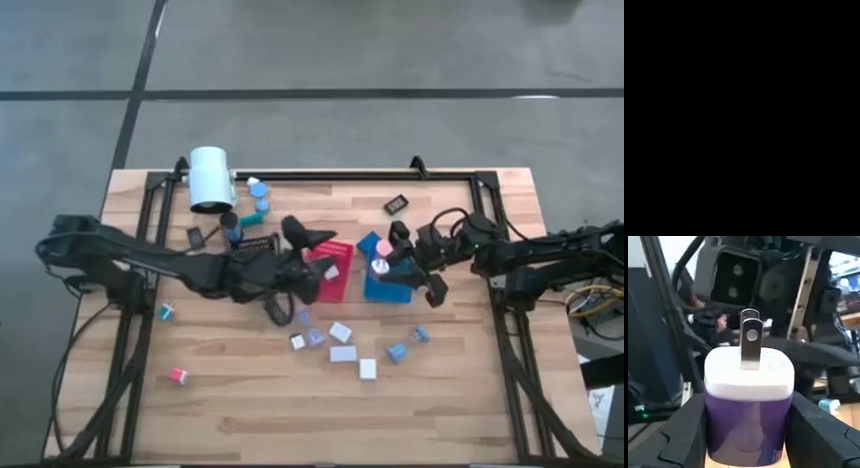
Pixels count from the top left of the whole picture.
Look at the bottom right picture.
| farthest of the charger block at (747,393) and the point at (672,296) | The point at (672,296). |
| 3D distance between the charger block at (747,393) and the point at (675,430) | 2.5 centimetres. |
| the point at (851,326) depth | 154.6 centimetres. |
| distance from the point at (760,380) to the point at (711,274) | 15.3 centimetres. |
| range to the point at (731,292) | 23.1 centimetres. |
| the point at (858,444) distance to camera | 6.7 centimetres. |
